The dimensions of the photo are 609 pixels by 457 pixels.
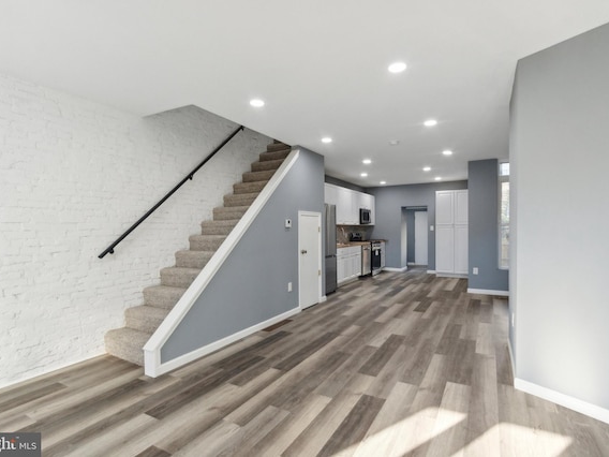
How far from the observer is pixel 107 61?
2.59 m

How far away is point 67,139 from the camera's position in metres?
3.22

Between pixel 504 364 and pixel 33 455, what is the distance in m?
3.86

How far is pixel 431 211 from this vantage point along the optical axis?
9.12 m

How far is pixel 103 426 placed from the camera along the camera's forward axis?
2.24 m

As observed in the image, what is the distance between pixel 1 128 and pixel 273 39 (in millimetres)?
2528

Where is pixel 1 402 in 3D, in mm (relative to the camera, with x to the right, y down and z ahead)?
(-2392, 1377, 2545)

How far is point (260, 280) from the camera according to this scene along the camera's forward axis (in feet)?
14.2

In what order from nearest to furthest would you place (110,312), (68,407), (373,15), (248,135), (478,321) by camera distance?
(373,15), (68,407), (110,312), (478,321), (248,135)

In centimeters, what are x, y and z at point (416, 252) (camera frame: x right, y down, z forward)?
(389, 83, 1089)

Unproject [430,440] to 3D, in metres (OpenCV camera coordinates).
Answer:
(0.82, 1.37, 2.03)

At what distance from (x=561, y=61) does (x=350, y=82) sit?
5.31 ft

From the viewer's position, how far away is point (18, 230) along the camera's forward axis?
2892 millimetres

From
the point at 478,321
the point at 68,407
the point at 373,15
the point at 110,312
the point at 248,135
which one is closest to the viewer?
the point at 373,15

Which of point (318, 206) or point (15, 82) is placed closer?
point (15, 82)

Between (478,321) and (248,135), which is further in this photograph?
(248,135)

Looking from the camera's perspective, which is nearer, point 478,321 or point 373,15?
point 373,15

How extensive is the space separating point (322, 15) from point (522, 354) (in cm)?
302

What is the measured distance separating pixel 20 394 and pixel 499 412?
3817 mm

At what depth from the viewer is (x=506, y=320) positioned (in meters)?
4.59

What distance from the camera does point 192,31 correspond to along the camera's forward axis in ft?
7.18

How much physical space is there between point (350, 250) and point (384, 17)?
609 centimetres

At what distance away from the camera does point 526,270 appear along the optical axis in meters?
2.56
